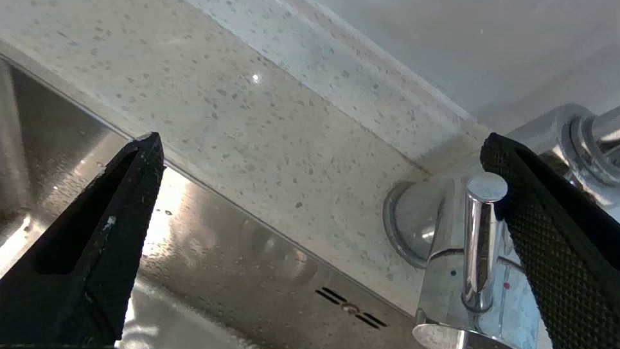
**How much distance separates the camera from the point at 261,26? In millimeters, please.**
It's roughly 242 mm from the lens.

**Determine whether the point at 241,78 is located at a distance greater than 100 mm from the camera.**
yep

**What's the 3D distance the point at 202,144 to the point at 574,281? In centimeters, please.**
roughly 17.4 cm

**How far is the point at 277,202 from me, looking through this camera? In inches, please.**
Its depth is about 8.7 in.

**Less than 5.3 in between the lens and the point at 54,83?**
nope

